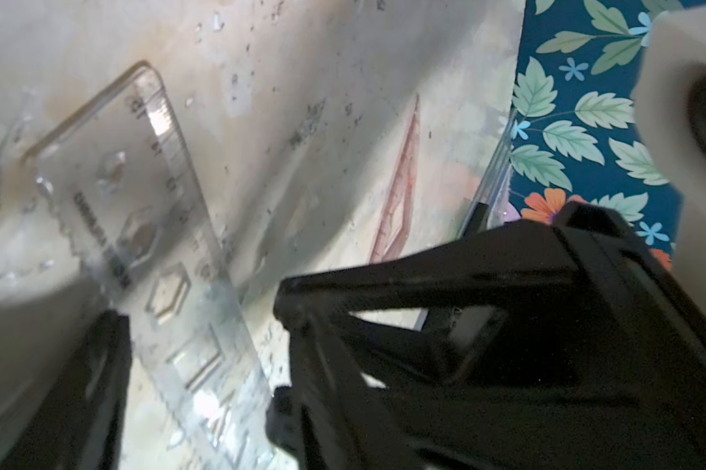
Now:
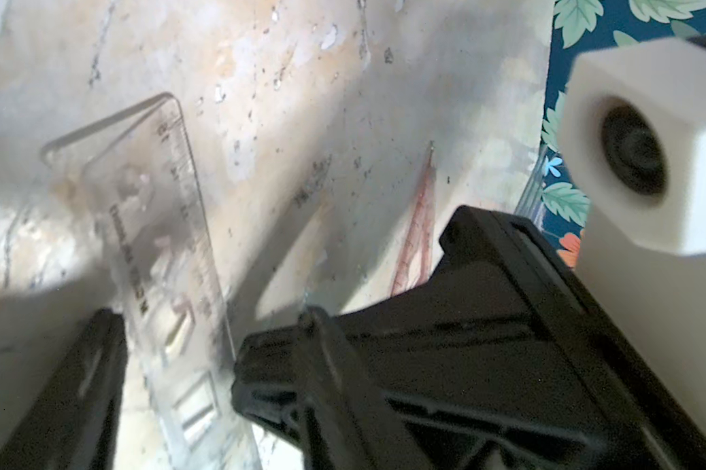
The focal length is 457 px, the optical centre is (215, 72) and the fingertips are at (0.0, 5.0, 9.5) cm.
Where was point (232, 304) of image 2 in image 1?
[228, 242]
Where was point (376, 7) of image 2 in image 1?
out of view
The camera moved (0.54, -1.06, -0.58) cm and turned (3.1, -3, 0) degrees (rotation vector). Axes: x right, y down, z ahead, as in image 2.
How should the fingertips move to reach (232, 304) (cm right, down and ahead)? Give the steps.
Match in image 1: (228, 242)
Lens distortion: small, but non-square pixels can throw off triangulation
Estimated depth ≈ 12.9 cm
Right of the camera ≈ 0.5 cm
Down from the camera ≈ 6.1 cm
Offset = (right, down, depth) − fingertips = (0.5, 6.1, 12.9) − (0.0, 5.0, 9.5) = (0.5, 1.1, 3.4) cm
Between the fingers? no
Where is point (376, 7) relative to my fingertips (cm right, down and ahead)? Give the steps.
Match in image 1: out of view, so can't triangulate
Estimated depth ≈ 17.4 cm
Right of the camera ≈ 6.2 cm
Down from the camera ≈ -2.3 cm
Offset = (right, down, depth) − fingertips = (6.2, -2.3, 17.4) − (0.0, 5.0, 9.5) = (6.2, -7.3, 7.9) cm
Between the fingers? no
